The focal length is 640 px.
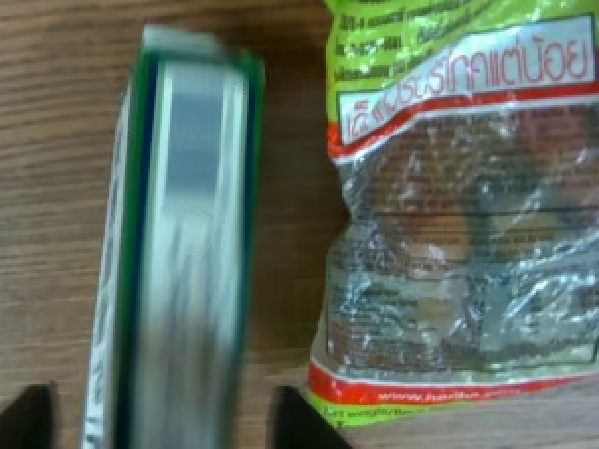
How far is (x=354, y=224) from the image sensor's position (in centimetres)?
14.1

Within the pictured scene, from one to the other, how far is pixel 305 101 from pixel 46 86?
61 mm

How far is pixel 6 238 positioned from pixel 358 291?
0.086 m

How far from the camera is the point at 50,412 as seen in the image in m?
0.090

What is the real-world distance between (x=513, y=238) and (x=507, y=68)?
0.035 metres

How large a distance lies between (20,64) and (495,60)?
0.319ft

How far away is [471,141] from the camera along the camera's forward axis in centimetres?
13.2

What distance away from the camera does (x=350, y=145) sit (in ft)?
0.424

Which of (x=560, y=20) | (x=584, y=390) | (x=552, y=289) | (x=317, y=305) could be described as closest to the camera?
(x=560, y=20)

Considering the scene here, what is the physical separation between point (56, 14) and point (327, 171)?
0.249 feet

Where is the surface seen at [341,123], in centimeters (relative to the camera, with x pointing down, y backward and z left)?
(-1.9, -12.6, -0.7)

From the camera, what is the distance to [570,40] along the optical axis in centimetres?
12.5

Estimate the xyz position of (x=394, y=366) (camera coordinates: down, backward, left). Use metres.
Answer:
(0.032, -0.154, -0.020)

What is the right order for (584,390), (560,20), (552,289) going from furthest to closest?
(584,390)
(552,289)
(560,20)

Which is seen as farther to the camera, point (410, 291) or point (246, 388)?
point (246, 388)

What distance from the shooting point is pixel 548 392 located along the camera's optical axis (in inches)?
8.78

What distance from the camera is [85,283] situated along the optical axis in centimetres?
16.4

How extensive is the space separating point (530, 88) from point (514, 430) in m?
0.137

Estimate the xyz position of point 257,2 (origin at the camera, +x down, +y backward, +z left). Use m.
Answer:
(-0.049, -0.141, 0.009)

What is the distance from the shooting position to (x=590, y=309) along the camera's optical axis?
0.484 feet

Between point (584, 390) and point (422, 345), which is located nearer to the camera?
point (422, 345)

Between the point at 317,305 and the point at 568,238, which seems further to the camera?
the point at 317,305

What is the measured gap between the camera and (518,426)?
228 millimetres
